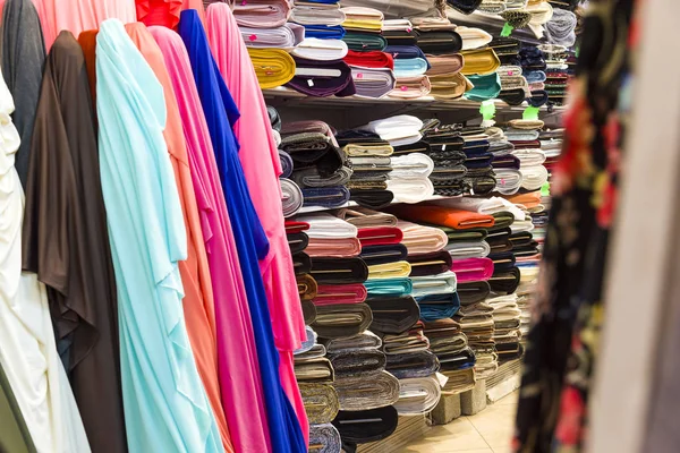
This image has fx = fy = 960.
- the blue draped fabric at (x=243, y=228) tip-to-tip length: 1.2m.
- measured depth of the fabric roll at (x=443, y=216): 3.9m.
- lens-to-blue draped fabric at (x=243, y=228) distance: 2.6m.
